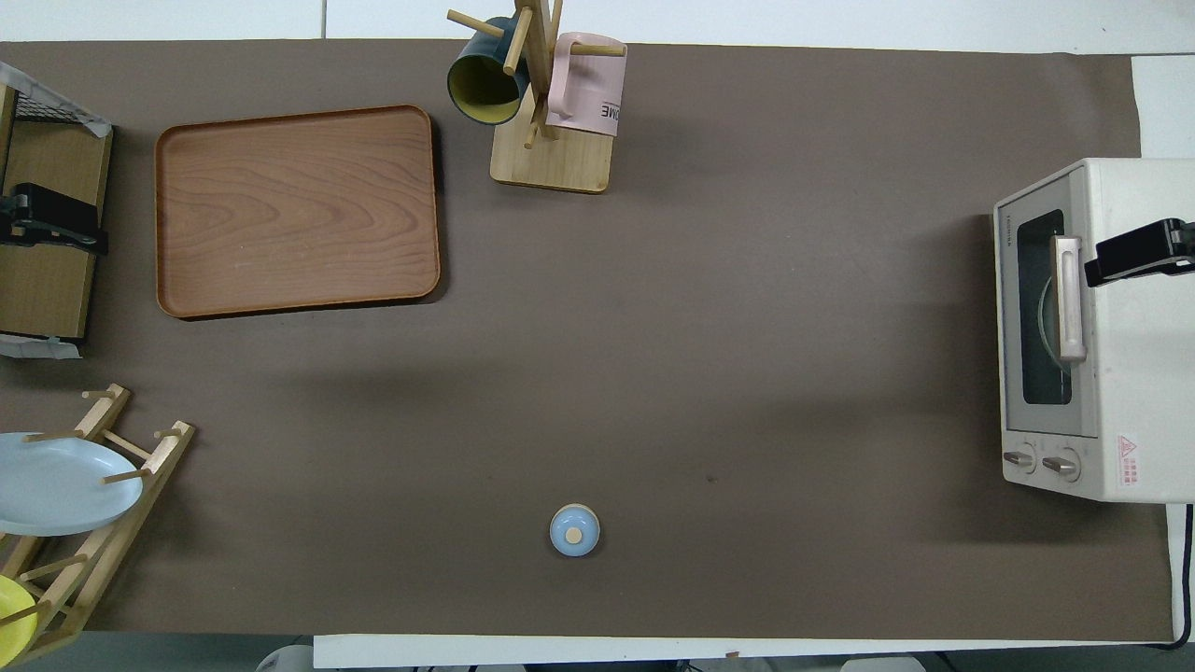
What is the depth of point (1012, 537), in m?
0.837
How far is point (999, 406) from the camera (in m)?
0.830
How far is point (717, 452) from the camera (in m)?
0.841
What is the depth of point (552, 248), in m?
0.866
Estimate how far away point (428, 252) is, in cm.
85.0
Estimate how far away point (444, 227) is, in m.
0.863
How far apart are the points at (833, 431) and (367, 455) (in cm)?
61.3
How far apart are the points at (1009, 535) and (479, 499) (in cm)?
69.6
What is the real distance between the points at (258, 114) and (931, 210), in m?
0.929
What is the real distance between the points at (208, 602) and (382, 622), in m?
0.221
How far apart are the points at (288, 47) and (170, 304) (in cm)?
38.5
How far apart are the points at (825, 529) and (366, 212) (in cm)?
73.7
